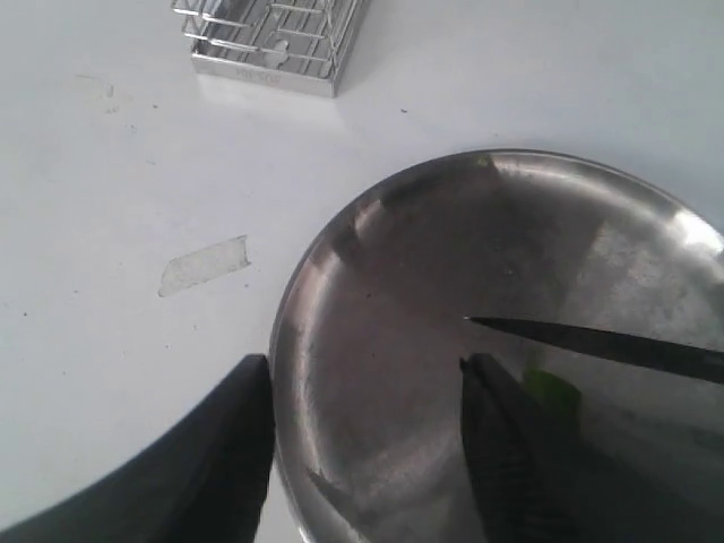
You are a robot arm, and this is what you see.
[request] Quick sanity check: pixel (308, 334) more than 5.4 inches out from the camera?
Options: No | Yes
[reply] Yes
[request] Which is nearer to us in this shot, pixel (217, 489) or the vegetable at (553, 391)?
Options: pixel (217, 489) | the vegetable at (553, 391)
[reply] pixel (217, 489)
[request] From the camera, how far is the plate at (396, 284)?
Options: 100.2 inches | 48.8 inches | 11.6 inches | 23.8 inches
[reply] 11.6 inches
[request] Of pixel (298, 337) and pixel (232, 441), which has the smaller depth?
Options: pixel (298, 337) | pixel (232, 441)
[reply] pixel (232, 441)
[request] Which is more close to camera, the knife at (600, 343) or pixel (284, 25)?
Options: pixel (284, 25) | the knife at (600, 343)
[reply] the knife at (600, 343)
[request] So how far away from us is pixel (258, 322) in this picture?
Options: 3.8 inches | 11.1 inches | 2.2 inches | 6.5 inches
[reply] 11.1 inches
